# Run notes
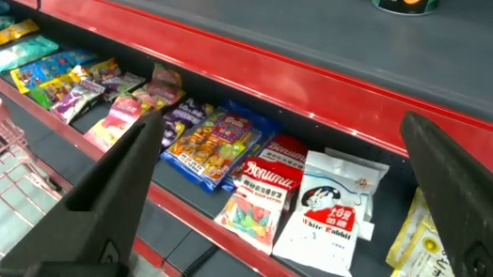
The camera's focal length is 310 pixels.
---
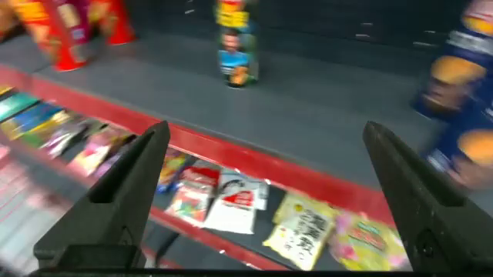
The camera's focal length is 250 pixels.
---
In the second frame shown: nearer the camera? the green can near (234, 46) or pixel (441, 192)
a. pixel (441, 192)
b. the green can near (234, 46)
a
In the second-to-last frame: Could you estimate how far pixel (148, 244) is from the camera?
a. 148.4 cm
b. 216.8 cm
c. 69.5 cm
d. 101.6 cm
d
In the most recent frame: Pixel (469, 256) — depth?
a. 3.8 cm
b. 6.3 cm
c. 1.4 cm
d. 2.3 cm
b
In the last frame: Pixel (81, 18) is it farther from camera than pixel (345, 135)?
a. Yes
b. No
a
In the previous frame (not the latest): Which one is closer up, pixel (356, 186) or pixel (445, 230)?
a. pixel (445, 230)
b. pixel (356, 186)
a
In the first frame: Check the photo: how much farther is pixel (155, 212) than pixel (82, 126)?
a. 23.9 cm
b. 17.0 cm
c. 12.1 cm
a
